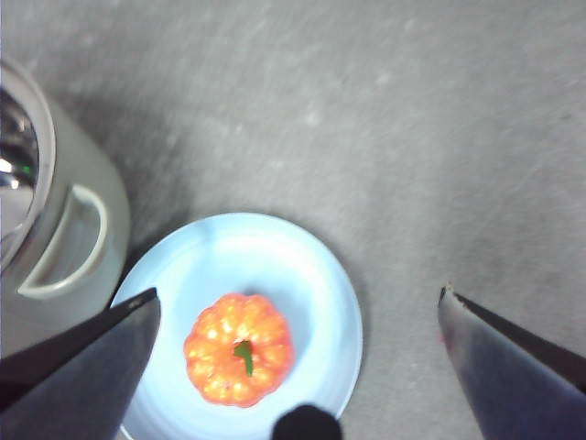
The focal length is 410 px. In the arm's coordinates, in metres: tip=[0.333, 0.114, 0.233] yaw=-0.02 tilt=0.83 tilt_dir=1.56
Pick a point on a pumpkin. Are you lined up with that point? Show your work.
Pumpkin: pixel (241, 349)
Going straight down, the gripper lands at: (298, 373)
Gap right in the image: about -0.039 m
Gap up in the image: about 0.009 m
Image right, in the arm's axes = (cos(yaw), sin(yaw)) = (cos(-0.02), sin(-0.02)) = (1.000, -0.020)
Image up, in the arm's axes = (-sin(yaw), cos(yaw)) = (0.020, 1.000)
Move = gap right * image right + gap up * image up = -0.039 * (1.000, -0.020) + 0.009 * (0.020, 1.000) = (-0.039, 0.010) m
New position = tip + move = (0.333, 0.114) + (-0.039, 0.010) = (0.294, 0.124) m
Length of the move = sqrt((-0.039)^2 + 0.010^2) = 0.040 m
Lined up (within 0.02 m)? 0.040 >= 0.02, so no
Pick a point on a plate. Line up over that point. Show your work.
Plate: pixel (310, 275)
Going straight down, the gripper lands at: (298, 373)
Gap right in the image: about 0.009 m
Gap up in the image: about 0.077 m
Image right, in the arm's axes = (cos(yaw), sin(yaw)) = (cos(-0.02), sin(-0.02)) = (1.000, -0.020)
Image up, in the arm's axes = (-sin(yaw), cos(yaw)) = (0.020, 1.000)
Move = gap right * image right + gap up * image up = 0.009 * (1.000, -0.020) + 0.077 * (0.020, 1.000) = (0.011, 0.077) m
New position = tip + move = (0.333, 0.114) + (0.011, 0.077) = (0.344, 0.191) m
Length of the move = sqrt(0.011^2 + 0.077^2) = 0.078 m
Lined up before moving (within 0.02 m)? 0.078 >= 0.02, so no
